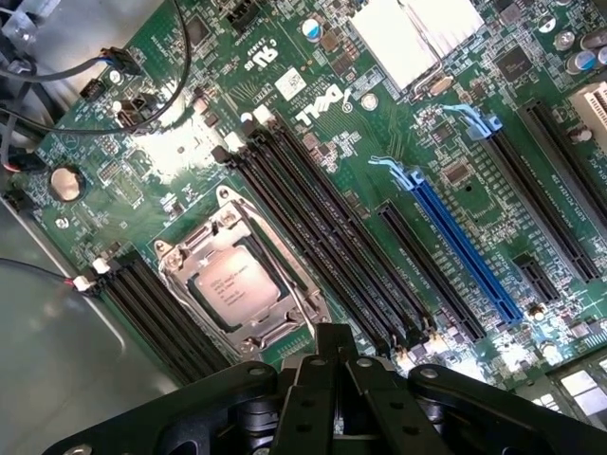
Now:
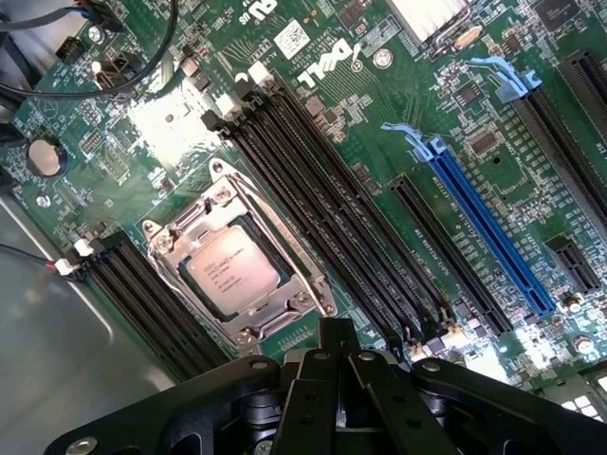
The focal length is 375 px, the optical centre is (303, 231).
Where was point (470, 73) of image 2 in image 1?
[444, 115]
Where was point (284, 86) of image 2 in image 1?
[284, 124]
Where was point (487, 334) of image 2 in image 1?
[464, 340]
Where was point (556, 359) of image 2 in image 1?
[525, 362]
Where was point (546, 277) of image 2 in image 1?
[514, 289]
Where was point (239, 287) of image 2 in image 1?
[243, 301]
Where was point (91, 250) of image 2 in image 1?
[108, 268]
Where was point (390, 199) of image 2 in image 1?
[377, 222]
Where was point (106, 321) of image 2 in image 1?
[119, 333]
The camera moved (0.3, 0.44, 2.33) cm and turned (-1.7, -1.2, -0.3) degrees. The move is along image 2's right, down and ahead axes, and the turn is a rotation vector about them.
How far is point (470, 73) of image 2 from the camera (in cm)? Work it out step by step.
In image 1: (444, 115)
Lens distortion: small
Corrected for the turn = (444, 115) rotated by (1.7, 1.2, 0.3) degrees = (455, 102)
Shift in y = 102 − 73 = 29 px
Pixels from centre = 102 − 231 = -129 px
Depth = (focal length × move down − pixels from centre × move ahead) ÷ shift = (375 × 0.44 − (-129) × 2.33) ÷ 29 = (165 − (-300.57)) ÷ 29 = 465.57 ÷ 29 = 16.1 cm
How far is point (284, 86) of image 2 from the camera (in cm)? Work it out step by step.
In image 1: (284, 124)
Lens distortion: small
Corrected for the turn = (284, 124) rotated by (1.7, 1.2, 0.3) degrees = (292, 112)
Shift in y = 112 − 86 = 26 px
Pixels from centre = 112 − 231 = -119 px
Depth = (focal length × move down − pixels from centre × move ahead) ÷ shift = (375 × 0.44 − (-119) × 2.33) ÷ 26 = (165 − (-277.27)) ÷ 26 = 442.27 ÷ 26 = 17.0 cm
